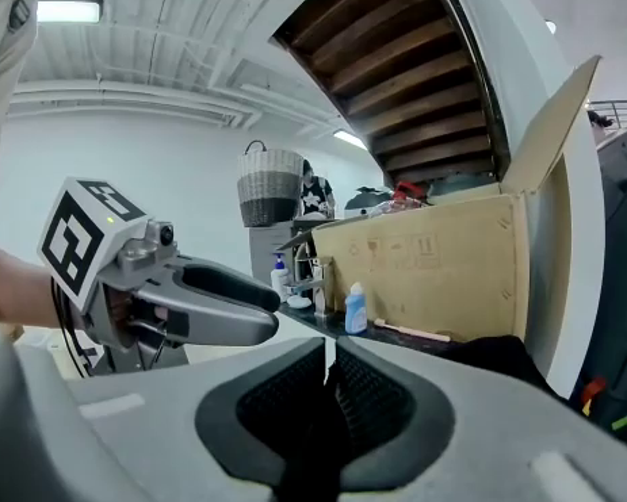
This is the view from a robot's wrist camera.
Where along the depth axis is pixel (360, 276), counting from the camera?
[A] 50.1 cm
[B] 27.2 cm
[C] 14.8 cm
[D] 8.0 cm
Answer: [A]
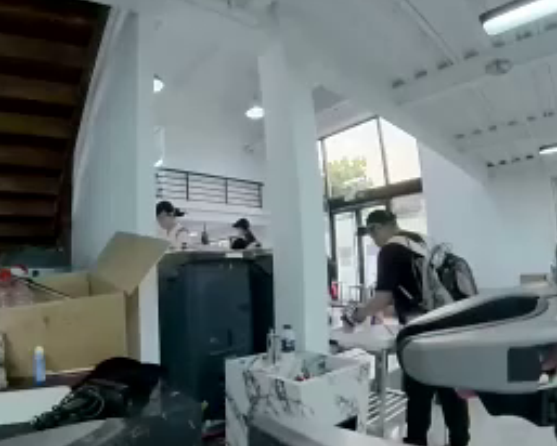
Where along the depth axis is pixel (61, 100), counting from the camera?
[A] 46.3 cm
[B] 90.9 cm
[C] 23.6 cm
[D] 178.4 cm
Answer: [D]
